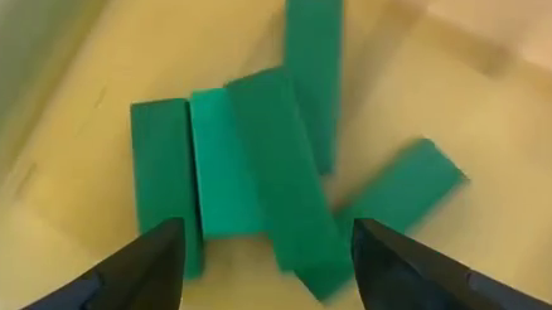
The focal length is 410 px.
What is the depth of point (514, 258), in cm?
16.2
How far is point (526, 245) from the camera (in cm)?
16.2
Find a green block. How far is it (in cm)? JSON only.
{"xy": [161, 121], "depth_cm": 16.6}
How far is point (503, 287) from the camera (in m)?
0.07
